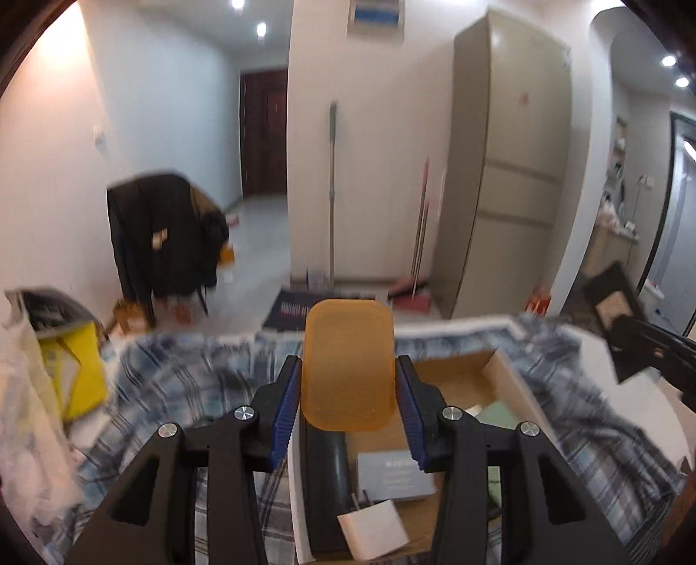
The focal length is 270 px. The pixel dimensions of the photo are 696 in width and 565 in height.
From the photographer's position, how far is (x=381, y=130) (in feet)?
4.258

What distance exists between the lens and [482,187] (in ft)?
3.356

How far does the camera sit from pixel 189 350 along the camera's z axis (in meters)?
0.296

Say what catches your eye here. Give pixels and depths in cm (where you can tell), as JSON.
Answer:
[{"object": "open cardboard box", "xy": [513, 383], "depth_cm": 24.7}, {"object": "white charger", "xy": [373, 530]}, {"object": "grey card box", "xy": [393, 473], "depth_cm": 18.8}, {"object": "black tube", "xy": [326, 460], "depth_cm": 20.3}, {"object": "orange rounded case", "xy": [348, 365], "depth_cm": 11.1}, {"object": "yellow carton", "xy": [73, 373]}]

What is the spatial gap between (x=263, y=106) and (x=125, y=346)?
13.908ft

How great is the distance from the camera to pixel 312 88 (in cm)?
115.2

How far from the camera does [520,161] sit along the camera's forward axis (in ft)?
3.049

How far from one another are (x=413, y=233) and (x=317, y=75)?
3.726 feet

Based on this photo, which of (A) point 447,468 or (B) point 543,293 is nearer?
(A) point 447,468

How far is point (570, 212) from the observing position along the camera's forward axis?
1.158m

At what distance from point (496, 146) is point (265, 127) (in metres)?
3.655

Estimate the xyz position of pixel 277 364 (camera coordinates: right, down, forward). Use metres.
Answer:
(-0.083, 0.084, 0.301)

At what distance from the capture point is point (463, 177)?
3.939 ft

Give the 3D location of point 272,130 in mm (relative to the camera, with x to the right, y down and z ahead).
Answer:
(-1139, -2489, 3412)

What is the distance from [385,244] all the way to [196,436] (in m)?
1.673

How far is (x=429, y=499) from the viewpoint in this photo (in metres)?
0.180

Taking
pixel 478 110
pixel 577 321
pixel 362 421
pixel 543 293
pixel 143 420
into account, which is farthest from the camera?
pixel 577 321

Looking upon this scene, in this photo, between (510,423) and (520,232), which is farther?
(520,232)
